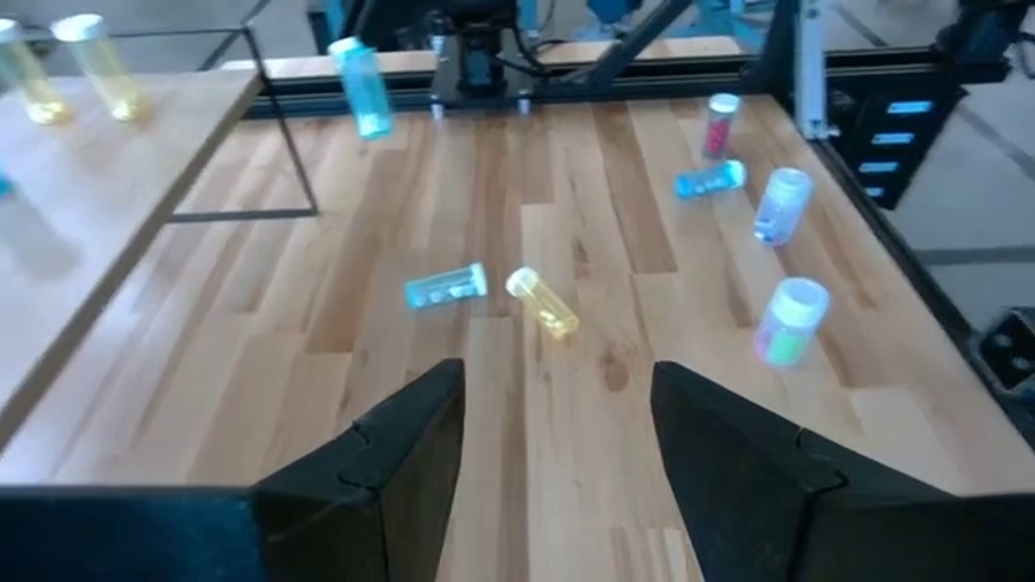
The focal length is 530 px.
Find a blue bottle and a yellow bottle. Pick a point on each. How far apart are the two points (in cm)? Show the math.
Blue bottle: pixel (723, 177), depth ≈ 50.9 cm
Yellow bottle: pixel (526, 285), depth ≈ 41.7 cm
Offset in the image plane ≈ 22.1 cm
Depth offset = 50.9 - 41.7 = 9.2 cm
Straight-line distance = √(offset in the image plane² + depth offset²) = √(22.1² + 9.2²) = 23.9 cm
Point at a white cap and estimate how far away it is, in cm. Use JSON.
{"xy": [799, 301], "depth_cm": 33.6}
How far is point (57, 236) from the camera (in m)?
0.280
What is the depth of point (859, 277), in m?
0.431
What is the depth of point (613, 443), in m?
0.342
